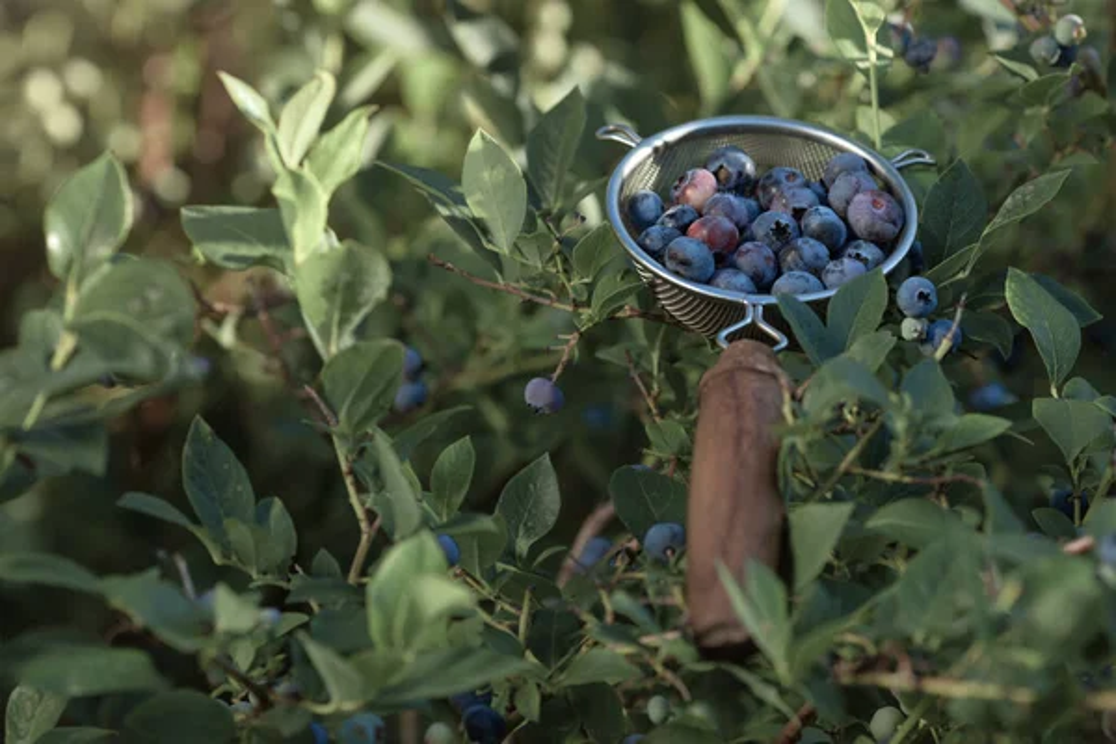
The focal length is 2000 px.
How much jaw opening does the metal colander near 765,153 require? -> 0.100 meters
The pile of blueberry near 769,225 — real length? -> 0.079 meters
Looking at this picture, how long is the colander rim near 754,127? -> 0.095 meters
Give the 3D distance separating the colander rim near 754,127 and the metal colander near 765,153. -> 0.010 meters
